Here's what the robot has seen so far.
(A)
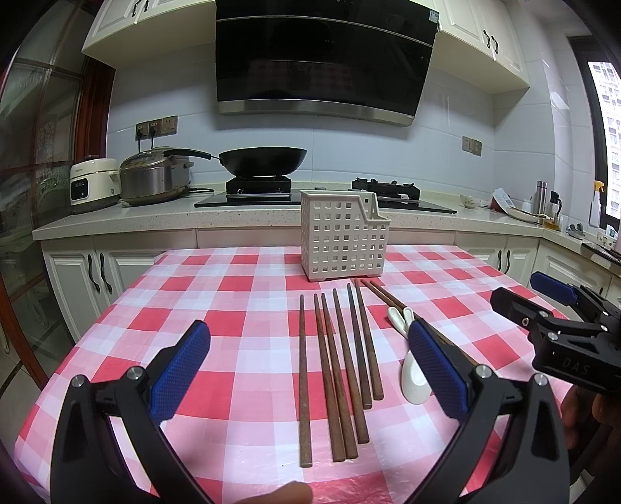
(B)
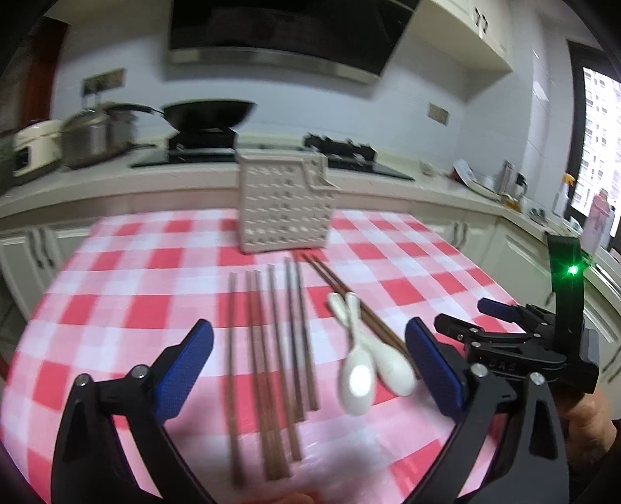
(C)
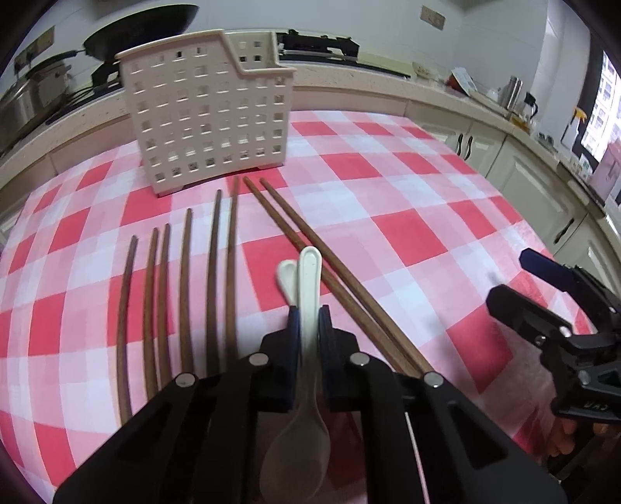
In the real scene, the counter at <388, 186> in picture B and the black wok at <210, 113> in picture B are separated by 20.2 inches, point to point.
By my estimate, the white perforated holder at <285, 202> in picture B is 13.2 inches from the camera.
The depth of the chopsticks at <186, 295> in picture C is 5.5 inches.
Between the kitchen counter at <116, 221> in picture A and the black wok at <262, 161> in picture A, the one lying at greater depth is the black wok.
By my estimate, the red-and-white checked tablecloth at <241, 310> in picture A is 12.5 inches from the camera.
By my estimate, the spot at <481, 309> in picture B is 9.1 inches from the camera.
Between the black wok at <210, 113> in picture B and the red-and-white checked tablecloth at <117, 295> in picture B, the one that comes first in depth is the red-and-white checked tablecloth.
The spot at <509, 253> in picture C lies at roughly 8.1 inches from the camera.
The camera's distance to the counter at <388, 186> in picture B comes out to 22.4 inches.
